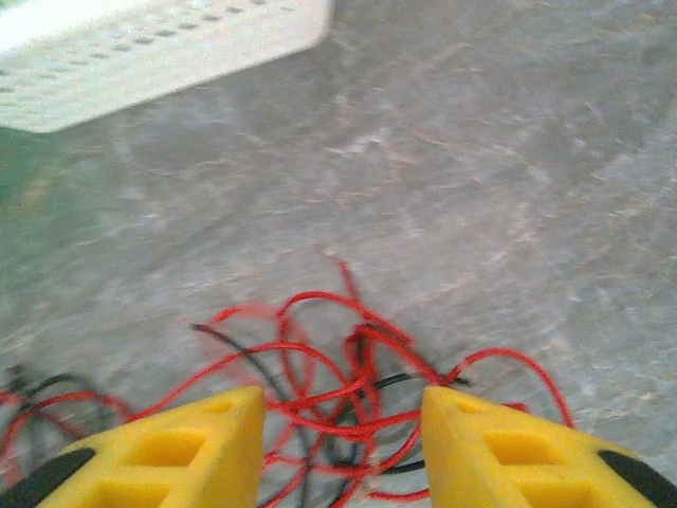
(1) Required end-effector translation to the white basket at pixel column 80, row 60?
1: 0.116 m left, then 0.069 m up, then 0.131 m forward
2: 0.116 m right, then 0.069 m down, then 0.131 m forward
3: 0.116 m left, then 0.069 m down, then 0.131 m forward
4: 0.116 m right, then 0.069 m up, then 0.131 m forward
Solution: 1
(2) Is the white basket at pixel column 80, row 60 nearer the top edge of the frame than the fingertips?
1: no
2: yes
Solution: 2
